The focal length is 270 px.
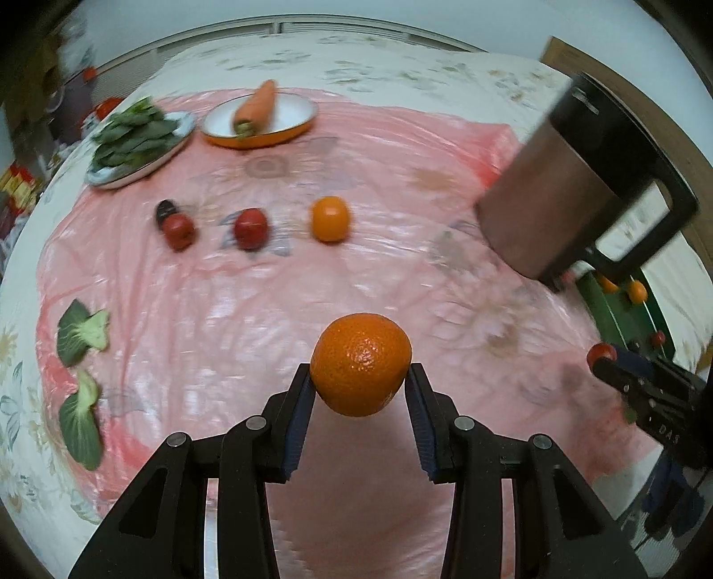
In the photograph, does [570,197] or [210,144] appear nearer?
[570,197]

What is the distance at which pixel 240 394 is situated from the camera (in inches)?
6.51

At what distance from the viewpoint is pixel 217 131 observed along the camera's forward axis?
282 millimetres

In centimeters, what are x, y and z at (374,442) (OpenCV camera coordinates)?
(1.1, 9.3, 16.1)

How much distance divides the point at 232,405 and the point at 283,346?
5.5cm

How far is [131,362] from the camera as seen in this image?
0.154 m

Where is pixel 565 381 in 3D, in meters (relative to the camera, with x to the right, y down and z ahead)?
(0.204, 0.080, 0.204)

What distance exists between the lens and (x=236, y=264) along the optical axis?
0.688 feet

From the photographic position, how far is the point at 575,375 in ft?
0.686

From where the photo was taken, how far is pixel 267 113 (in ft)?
0.935

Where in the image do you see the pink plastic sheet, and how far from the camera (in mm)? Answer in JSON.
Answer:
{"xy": [250, 312], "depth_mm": 193}

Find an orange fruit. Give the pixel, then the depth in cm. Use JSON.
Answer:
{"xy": [330, 219], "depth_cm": 22.2}

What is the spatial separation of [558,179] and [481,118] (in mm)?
417

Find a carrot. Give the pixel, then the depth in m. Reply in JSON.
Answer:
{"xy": [259, 116], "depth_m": 0.266}

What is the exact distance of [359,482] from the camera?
147 millimetres

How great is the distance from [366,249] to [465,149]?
0.265 m

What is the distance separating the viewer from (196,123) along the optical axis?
0.292m

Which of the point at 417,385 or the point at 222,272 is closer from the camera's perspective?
the point at 417,385

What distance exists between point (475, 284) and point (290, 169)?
0.229 m

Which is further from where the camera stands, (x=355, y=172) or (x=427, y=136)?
(x=427, y=136)
